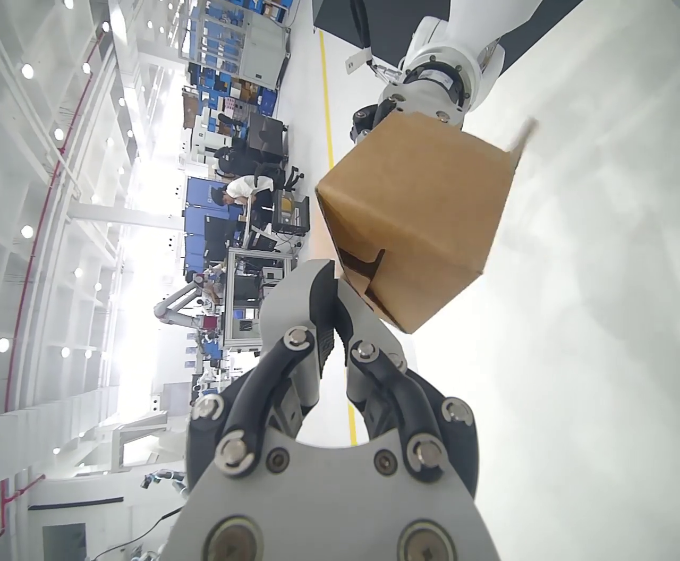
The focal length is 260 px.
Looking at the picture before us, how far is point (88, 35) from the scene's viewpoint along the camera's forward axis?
17.605 feet

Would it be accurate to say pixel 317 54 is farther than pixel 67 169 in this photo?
No

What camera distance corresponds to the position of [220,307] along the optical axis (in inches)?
142.49

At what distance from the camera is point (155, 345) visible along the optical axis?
7172 mm

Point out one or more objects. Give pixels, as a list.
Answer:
- carton (420,213)

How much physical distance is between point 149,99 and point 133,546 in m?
12.03

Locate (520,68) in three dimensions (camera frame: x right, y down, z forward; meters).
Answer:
(0.343, -0.393, 0.423)

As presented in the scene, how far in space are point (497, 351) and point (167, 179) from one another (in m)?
9.26

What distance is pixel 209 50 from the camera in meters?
4.89

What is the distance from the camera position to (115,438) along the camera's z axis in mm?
6605

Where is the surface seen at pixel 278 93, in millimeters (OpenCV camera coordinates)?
(-1186, -4207, 5441)

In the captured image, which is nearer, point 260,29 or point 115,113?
point 260,29

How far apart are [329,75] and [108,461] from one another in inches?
406.32

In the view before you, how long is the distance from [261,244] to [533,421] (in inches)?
134.51

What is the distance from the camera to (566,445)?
343mm

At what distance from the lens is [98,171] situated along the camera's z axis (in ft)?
22.23

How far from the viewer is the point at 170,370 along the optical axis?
7069 millimetres

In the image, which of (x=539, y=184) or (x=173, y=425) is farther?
(x=173, y=425)
